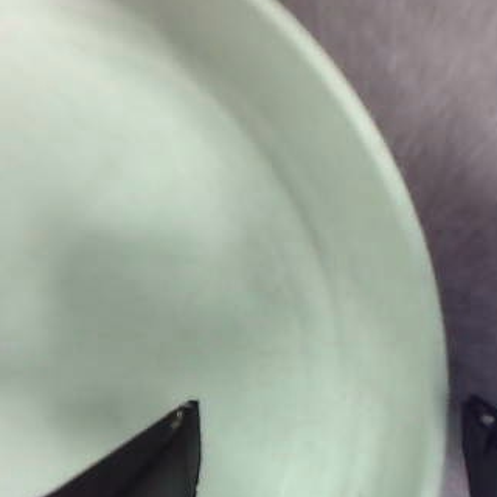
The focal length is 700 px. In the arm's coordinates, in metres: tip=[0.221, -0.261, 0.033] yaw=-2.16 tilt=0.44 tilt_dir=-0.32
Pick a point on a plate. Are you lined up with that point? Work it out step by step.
Plate: pixel (59, 218)
Where the gripper would land: (343, 411)
Offset right in the picture: about -0.064 m
Offset up in the picture: about 0.043 m
Picture right, in the arm's axes = (cos(yaw), sin(yaw)) = (cos(-2.16), sin(-2.16)) = (-0.556, -0.831)
Picture up, in the arm's axes = (-sin(yaw), cos(yaw)) = (0.831, -0.556)
Move = offset right * picture right + offset up * picture up = -0.064 * (-0.556, -0.831) + 0.043 * (0.831, -0.556) = (0.071, 0.029) m
Target = tip + move = (0.221, -0.261) + (0.071, 0.029) = (0.292, -0.232) m
Length of the move = sqrt(0.071^2 + 0.029^2) = 0.077 m
Lined up (within 0.02 m)? 0.077 >= 0.02, so no
